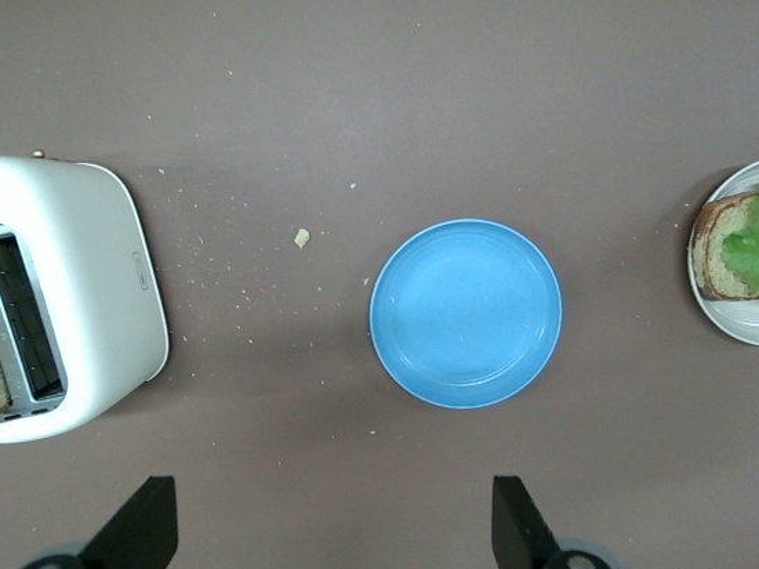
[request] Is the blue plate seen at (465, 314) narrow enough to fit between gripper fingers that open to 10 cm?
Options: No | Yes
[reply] No
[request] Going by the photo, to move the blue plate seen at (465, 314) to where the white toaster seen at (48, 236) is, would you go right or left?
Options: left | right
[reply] left
